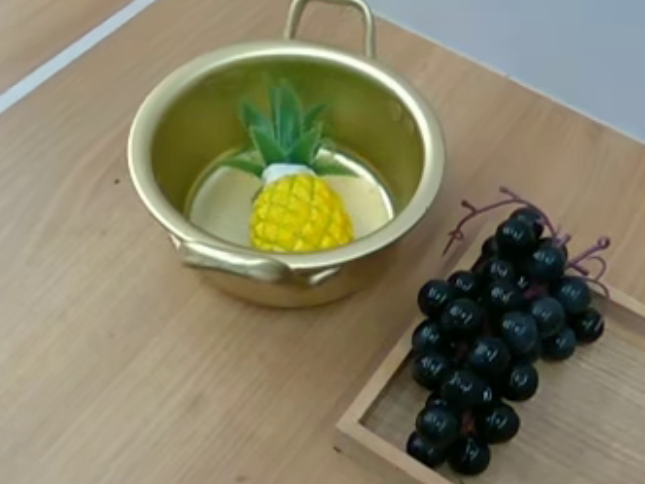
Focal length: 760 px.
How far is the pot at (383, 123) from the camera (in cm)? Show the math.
True size ≈ 16.1 cm
Edges: (221, 49), (367, 283)
Size in the image = √((367 - 221)² + (283 - 49)²) = 276 px
Depth = focal length × true size / size in the image = 760 × 16.1 / 276 = 44.3 cm
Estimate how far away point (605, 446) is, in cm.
39.1
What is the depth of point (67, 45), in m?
0.52
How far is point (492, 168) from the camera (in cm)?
50.1
